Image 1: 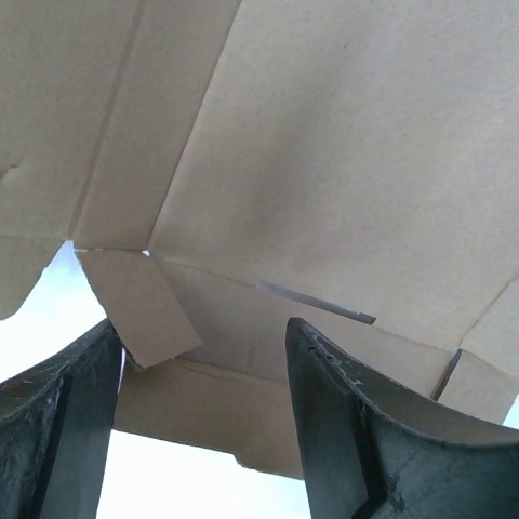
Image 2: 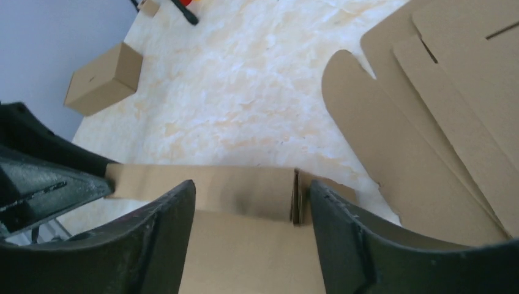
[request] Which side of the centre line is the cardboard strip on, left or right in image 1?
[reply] Left
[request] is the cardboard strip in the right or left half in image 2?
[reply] Right
